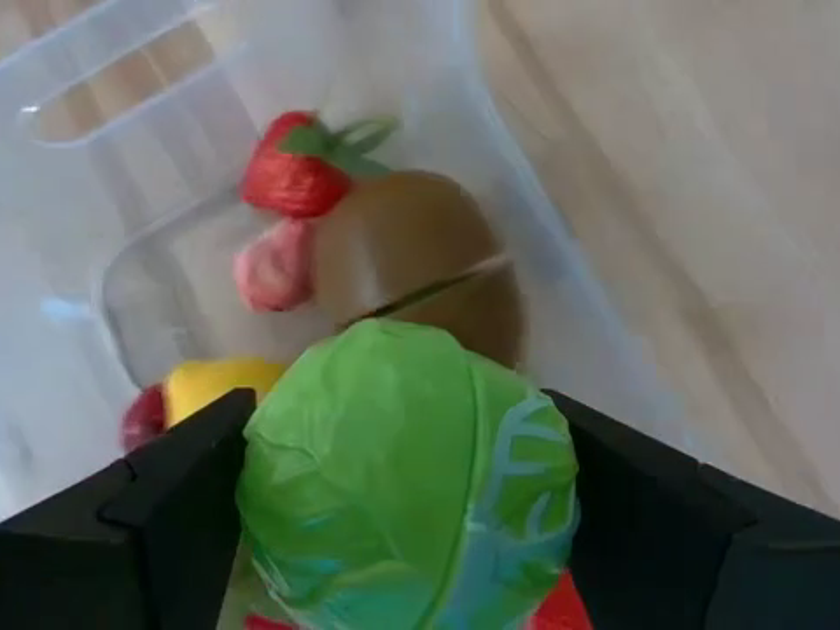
**Give the along-axis distance from the fingertip plane to the strawberry at pixel (307, 160). Answer in centimeters. Answer in JSON.**
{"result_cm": 6.3}

**Is the strawberry at pixel (307, 160) to your left, gripper-wise? Answer in JSON.**
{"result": true}

**To point directly at the strawberry at pixel (307, 160), which way does the arm need to shift in the wrist camera view, upward or downward? Answer in JSON.**
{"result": "up"}

